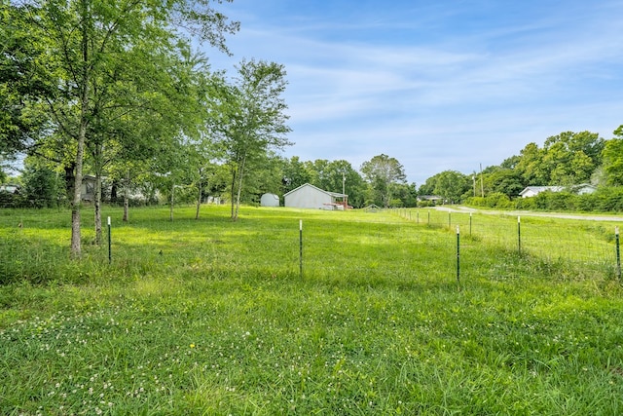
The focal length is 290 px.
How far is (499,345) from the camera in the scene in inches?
119

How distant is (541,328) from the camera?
337 cm

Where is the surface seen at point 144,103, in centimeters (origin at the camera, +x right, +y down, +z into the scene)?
(-417, -260, 722)

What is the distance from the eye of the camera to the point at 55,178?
19812 millimetres

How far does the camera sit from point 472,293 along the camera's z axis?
178 inches

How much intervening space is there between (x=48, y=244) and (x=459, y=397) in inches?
409

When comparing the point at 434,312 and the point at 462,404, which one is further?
the point at 434,312

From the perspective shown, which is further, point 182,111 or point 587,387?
point 182,111

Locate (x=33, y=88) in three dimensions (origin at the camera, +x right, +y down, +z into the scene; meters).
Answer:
(-5.57, -2.40, 5.79)

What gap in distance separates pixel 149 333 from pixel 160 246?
627cm

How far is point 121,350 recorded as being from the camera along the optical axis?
2848 millimetres

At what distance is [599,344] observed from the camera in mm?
2996

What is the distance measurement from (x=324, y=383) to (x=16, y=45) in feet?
24.8

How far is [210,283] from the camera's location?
16.3 feet

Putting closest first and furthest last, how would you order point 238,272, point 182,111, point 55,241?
point 238,272, point 182,111, point 55,241

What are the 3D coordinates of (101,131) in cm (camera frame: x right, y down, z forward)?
(-524, -192, 722)

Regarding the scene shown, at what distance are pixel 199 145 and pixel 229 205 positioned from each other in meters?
24.6

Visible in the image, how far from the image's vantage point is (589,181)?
42094 millimetres

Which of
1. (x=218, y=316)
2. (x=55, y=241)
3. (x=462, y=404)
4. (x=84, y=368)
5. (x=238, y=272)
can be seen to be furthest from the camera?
(x=55, y=241)

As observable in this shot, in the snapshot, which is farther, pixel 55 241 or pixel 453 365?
pixel 55 241

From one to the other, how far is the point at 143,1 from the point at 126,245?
6.42 m

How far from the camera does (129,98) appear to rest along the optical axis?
7.20 meters

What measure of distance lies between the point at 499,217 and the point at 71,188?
33.7 meters
